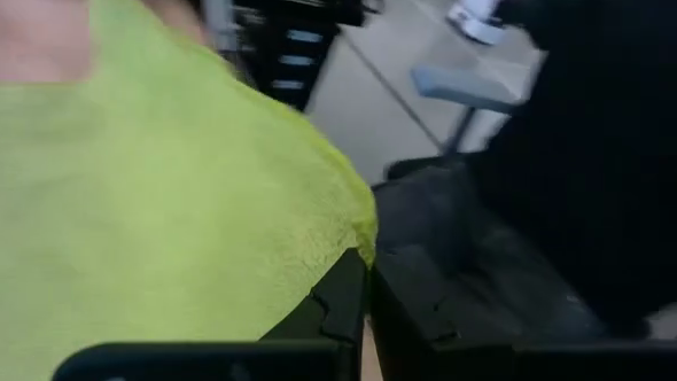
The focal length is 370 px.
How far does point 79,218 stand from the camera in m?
0.205

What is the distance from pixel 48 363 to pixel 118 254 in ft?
0.193

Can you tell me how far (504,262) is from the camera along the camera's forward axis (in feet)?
1.988

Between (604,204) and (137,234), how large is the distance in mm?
581

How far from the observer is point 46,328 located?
16.6 cm

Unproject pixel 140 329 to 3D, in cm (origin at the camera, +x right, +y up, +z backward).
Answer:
(-9.7, -6.9, -17.8)

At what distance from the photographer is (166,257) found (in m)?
0.206

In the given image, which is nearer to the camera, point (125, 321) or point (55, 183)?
point (125, 321)

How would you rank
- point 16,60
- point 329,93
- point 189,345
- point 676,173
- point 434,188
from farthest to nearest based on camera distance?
1. point 329,93
2. point 434,188
3. point 676,173
4. point 16,60
5. point 189,345

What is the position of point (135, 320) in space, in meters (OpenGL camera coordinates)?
(-0.101, -0.065, -0.180)

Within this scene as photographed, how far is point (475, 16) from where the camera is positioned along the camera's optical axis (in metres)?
2.958

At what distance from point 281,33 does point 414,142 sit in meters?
1.432

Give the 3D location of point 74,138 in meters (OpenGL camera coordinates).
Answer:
(-0.171, 0.034, -0.236)

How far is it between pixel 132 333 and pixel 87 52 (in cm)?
24.6

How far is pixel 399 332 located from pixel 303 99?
1.891ft

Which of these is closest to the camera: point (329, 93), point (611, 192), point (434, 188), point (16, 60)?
point (16, 60)

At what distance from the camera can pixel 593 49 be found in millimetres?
491

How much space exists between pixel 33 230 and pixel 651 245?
66.2 centimetres

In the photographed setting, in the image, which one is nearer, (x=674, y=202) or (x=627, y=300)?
(x=674, y=202)

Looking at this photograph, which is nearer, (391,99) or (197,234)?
(197,234)

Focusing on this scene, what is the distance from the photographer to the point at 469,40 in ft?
9.812

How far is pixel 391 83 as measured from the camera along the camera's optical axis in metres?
2.158

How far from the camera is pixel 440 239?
2.070ft
